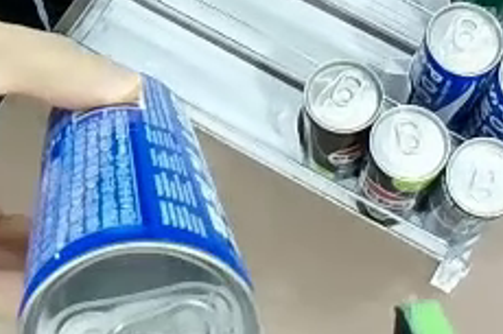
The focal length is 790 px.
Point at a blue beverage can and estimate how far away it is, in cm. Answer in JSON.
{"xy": [460, 49], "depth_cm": 48.6}
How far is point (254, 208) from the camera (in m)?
0.60
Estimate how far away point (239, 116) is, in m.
0.63
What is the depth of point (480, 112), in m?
0.53
